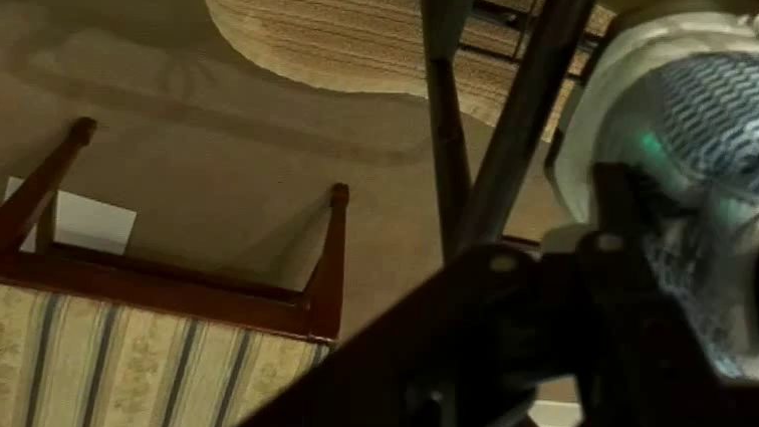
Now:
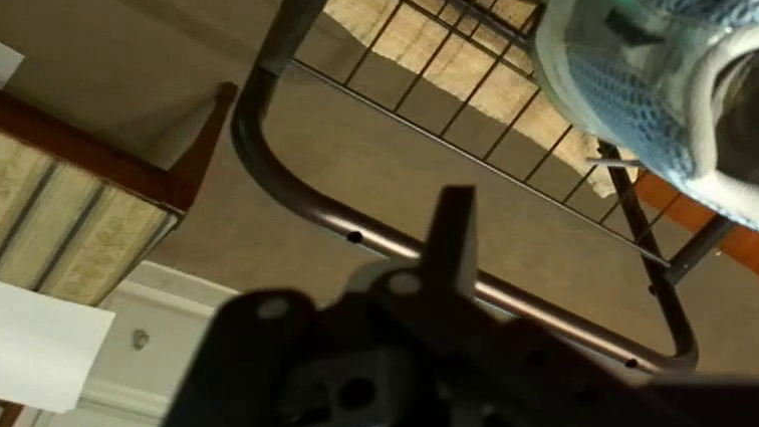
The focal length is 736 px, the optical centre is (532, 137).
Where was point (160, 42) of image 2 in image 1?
[261, 162]
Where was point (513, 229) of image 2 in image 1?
hidden
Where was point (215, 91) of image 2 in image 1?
[328, 195]
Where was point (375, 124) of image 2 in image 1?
hidden
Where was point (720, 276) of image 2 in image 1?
out of view
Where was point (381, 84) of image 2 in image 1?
hidden
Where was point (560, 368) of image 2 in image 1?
on the gripper
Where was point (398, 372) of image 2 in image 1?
on the gripper
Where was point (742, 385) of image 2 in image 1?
on the gripper
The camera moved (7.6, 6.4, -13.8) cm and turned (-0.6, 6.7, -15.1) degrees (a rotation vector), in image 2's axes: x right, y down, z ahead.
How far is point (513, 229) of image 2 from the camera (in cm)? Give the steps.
Same point in image 1: hidden, so can't triangulate
Estimated depth ≈ 180.4 cm
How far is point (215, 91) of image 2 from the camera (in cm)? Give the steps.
Same point in image 1: (328, 195)
Lens distortion: small
With the camera's turn undone = (328, 195) rotated by (0.6, -6.7, 15.1) degrees = (225, 121)
Disparity in y = 121 - 91 = 30 px
Pixels from centre = 121 - 137 = -16 px
Depth = (focal length × move down - pixels from centre × move ahead) / disparity = (736 × 6.4 - (-16) × (-13.8)) / 30 = (4710.4 - 220.8) / 30 = 4489.6 / 30 = 149.7 cm
